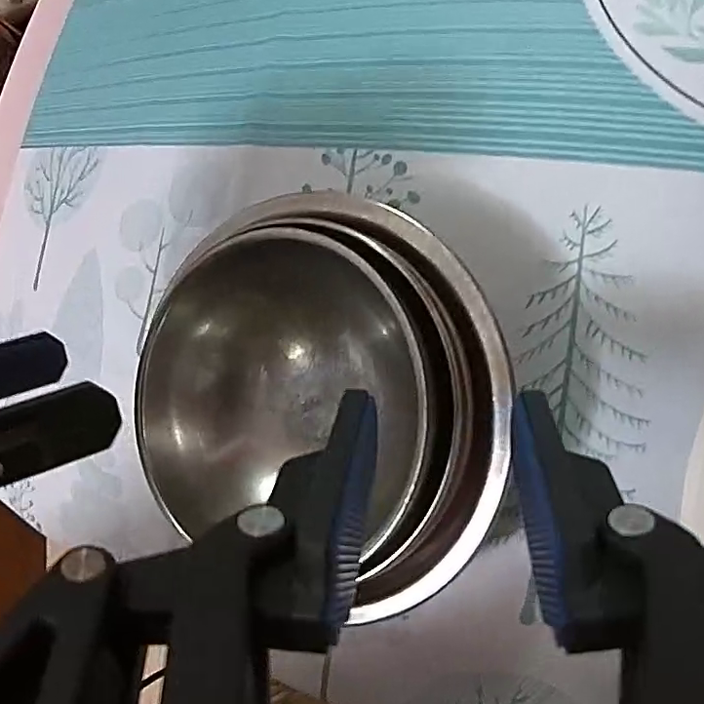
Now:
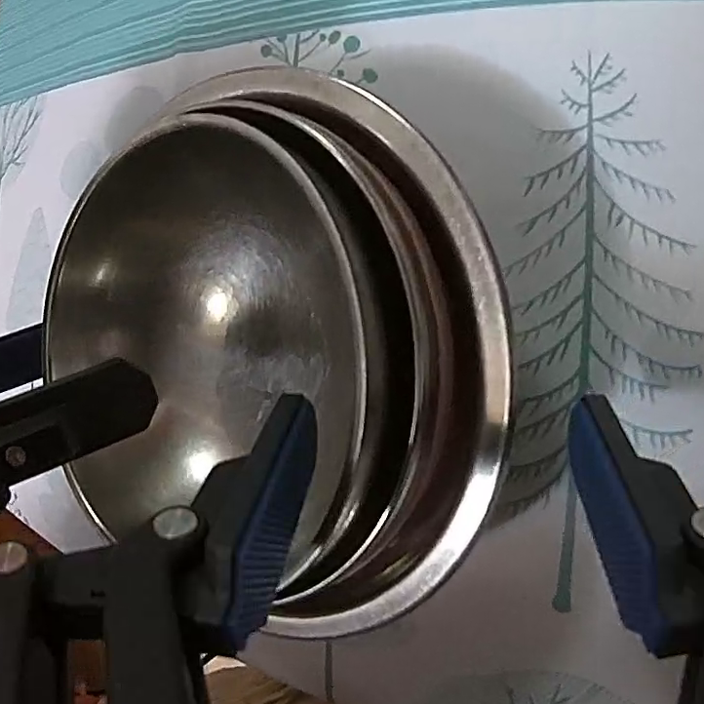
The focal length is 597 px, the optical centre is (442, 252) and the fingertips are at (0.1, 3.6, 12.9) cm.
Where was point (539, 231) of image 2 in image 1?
[535, 335]
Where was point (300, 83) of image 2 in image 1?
[374, 211]
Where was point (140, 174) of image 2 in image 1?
[241, 259]
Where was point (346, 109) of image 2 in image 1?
[404, 236]
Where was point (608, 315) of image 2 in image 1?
[579, 402]
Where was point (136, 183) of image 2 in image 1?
[236, 266]
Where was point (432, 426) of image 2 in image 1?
[455, 473]
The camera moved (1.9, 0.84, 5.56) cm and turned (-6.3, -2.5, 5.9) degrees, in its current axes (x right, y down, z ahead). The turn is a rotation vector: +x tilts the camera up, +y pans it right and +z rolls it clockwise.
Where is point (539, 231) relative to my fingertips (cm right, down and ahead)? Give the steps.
In image 1: (535, 335)
Lens distortion: small
Without the rotation = (535, 335) rotated by (6.3, 2.5, -5.9) degrees = (566, 258)
Parallax in x = 566 - 539 = 27 px
Pixels from centre = 566 - 442 = 124 px
Depth = (focal length · move right - pixels from centre · move ahead) / parallax = (597 · 1.9 - 124 · 5.56) / 27 = (1134.3 - 689.44) / 27 = 444.86 / 27 = 16.5 cm
Right of the camera = (x - centre x) · depth / focal length = (539 - 442) · 16.5 / 597 = 2.7 cm
Down from the camera = (y - centre y) · depth / focal length = (231 - 252) · 16.5 / 597 = -0.6 cm
From the fingertips = (right, down, depth) - fingertips = (2.7, -0.6, 16.5) - (0.1, 3.6, 12.9) = (2.6, -4.2, 3.6) cm
Between the fingers? no
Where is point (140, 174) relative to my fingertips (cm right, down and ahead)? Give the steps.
In image 1: (241, 259)
Lens distortion: too large to triangulate
Estimated depth ≈ 13.9 cm
Right of the camera ≈ -7.8 cm
Down from the camera ≈ -2.0 cm
From the fingertips = (right, down, depth) - fingertips = (-7.8, -2.0, 13.9) - (0.1, 3.6, 12.9) = (-7.9, -5.6, 1.0) cm
Between the fingers? no
